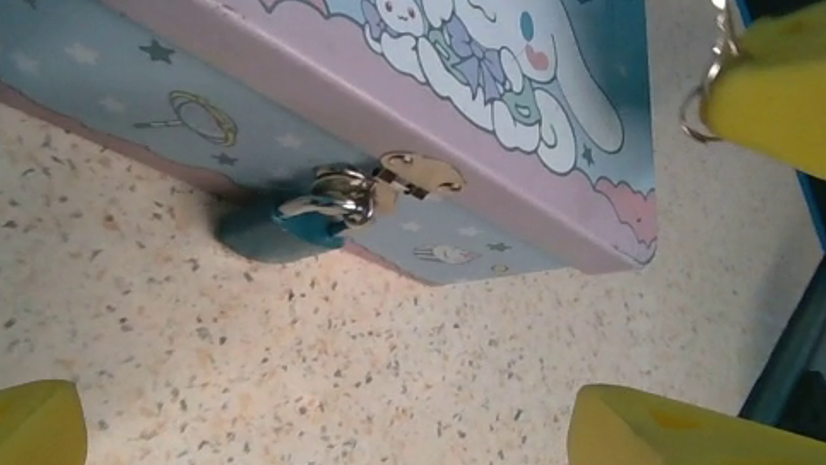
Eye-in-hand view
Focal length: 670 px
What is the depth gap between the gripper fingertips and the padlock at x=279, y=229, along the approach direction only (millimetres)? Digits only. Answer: 77
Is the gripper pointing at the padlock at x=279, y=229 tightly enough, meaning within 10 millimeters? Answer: no
